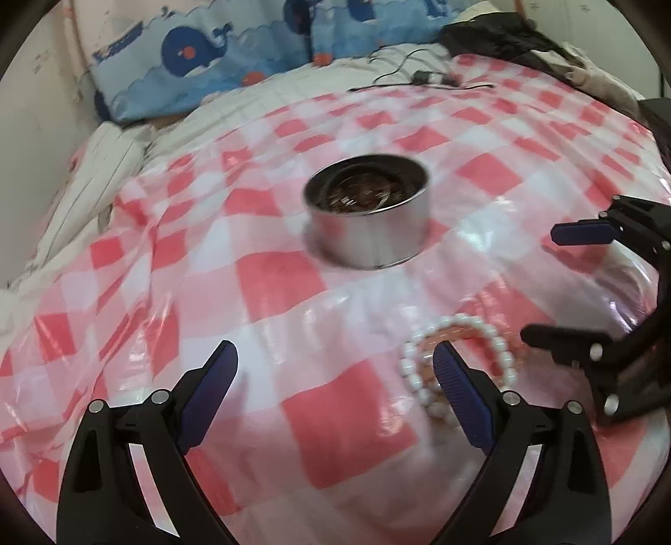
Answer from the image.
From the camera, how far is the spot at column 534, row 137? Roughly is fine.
23 cm
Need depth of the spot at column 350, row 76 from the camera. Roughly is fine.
59 cm
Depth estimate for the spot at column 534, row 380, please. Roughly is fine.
10 cm
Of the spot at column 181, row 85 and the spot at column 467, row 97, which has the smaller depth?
the spot at column 467, row 97
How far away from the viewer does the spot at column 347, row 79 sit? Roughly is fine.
59 cm
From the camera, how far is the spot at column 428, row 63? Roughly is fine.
59 cm
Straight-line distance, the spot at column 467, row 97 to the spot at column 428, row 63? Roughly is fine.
44 cm
